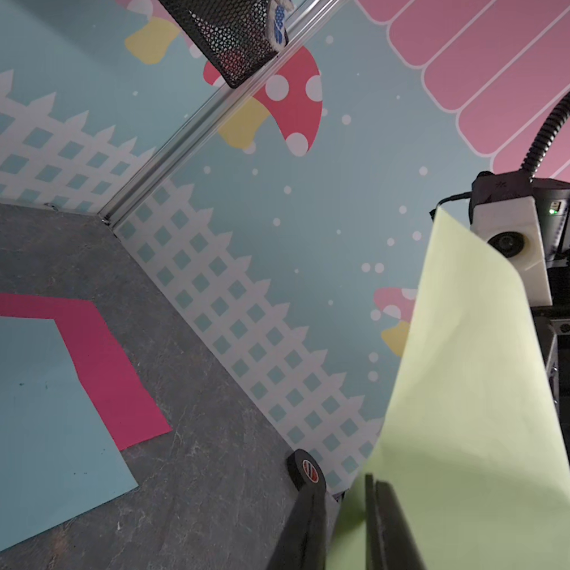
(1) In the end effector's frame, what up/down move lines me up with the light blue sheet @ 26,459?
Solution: For the arm to point straight at the light blue sheet @ 26,459, its up/down shift in the gripper frame is 7.0 inches down.
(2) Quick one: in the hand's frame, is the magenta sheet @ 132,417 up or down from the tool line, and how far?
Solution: The TCP, moving up or down in the tool frame to center on the magenta sheet @ 132,417, needs to go 9.4 inches down.
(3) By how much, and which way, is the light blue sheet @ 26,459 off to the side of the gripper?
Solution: The left/right displacement of the light blue sheet @ 26,459 relative to the tool tip is 10.5 inches left.
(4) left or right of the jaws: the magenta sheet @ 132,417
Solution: Relative to my fingers, the magenta sheet @ 132,417 is on my left.
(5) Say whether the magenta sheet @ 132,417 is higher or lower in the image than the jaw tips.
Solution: In the image, the magenta sheet @ 132,417 appears higher than the jaw tips.
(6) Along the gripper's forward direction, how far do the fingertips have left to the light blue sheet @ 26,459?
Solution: The light blue sheet @ 26,459 lies ahead of the gripper tips, along the gripper axis, by 6.6 inches.
